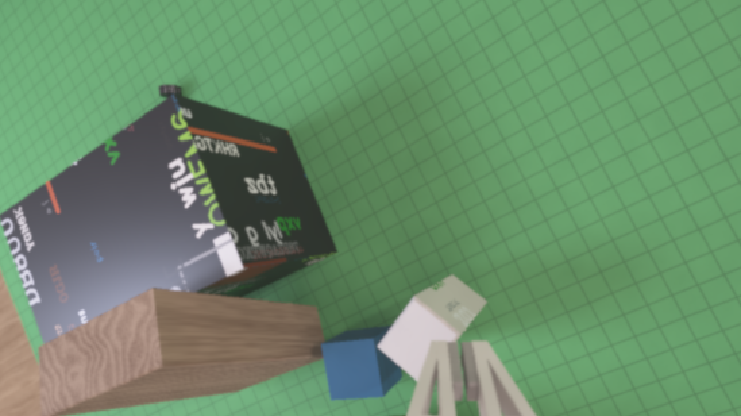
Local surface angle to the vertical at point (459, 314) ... 0 deg
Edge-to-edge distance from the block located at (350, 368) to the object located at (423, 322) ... 15 millimetres
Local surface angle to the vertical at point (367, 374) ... 90 deg
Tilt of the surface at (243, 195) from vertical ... 0 deg
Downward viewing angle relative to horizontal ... 68 deg
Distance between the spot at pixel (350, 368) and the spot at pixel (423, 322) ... 56 millimetres
